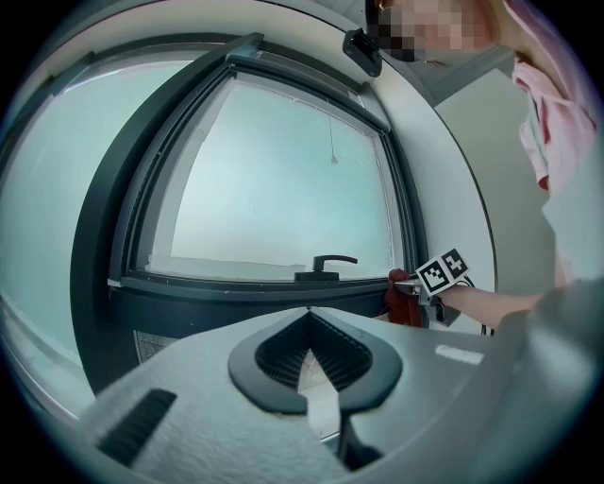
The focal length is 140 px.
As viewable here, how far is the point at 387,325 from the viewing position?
7.3 centimetres

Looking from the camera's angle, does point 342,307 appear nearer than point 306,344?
No

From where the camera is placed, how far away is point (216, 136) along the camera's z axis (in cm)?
31.4

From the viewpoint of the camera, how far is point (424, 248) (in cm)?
46.4

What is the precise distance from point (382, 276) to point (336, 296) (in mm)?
294

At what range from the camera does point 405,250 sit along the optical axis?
495 mm

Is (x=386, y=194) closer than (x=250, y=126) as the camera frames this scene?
No

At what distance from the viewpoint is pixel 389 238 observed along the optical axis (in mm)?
548

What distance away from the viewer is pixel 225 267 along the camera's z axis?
28.0 centimetres

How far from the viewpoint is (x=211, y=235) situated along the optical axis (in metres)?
0.279

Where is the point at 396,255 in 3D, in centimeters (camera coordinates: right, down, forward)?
(37.0, 6.4, 52.4)

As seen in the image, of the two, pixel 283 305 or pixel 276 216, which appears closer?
pixel 283 305

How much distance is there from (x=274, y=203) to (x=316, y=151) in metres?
0.270

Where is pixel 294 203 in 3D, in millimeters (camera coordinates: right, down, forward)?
(-30, -99, 382)

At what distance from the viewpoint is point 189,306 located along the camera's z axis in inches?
7.21

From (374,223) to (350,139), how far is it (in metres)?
0.415

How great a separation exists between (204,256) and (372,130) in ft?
2.938
